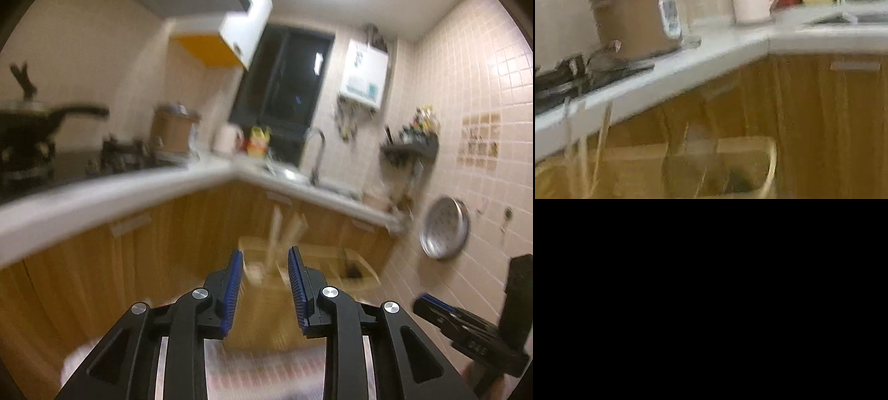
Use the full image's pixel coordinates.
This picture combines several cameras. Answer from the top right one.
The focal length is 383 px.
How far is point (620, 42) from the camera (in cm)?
107.5
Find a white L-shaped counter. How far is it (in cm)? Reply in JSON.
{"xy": [633, 97], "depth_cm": 72.9}
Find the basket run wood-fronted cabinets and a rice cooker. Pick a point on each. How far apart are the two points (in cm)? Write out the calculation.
Basket run wood-fronted cabinets: at (881, 134), depth ≈ 97.2 cm
Rice cooker: at (639, 16), depth ≈ 104.2 cm
Offset across the image ≈ 75.8 cm
Depth offset = 104.2 - 97.2 = 7.0 cm
Total distance = √(offset across the image² + depth offset²) = √(75.8² + 7.0²) = 76.1 cm
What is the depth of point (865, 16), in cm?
124.9
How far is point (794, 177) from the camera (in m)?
1.237
